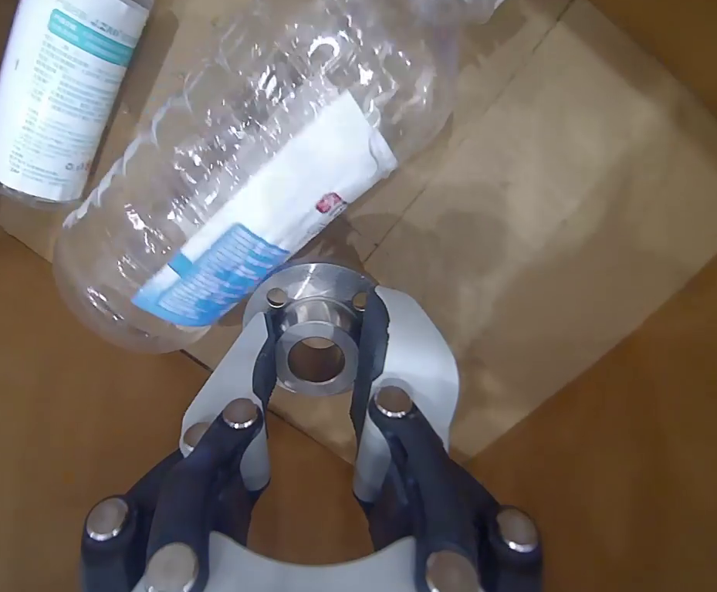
Is the spot at (409, 57) in front of the spot at (594, 344), as seen from the camera? (Y/N)
Y
What's the distance to the spot at (204, 117) from the camera position, in metres? Leave out the unit.
0.106
Could you estimate how far the spot at (564, 406) is from the camera, in metres? Leave out the unit.
0.166
how far apart the spot at (610, 11) and the spot at (204, 117)
Report lengths in metres. Leave out the unit.
0.136
What is the depth value of the spot at (129, 390), in metres? Leave out the unit.
0.159
what is distance of the spot at (610, 11) to the camera
Report lengths in metres. Leave out the unit.
0.125
Give me the direct distance from the spot at (409, 57) to the spot at (129, 390). Report lengths in metres. Leave out the unit.
0.170
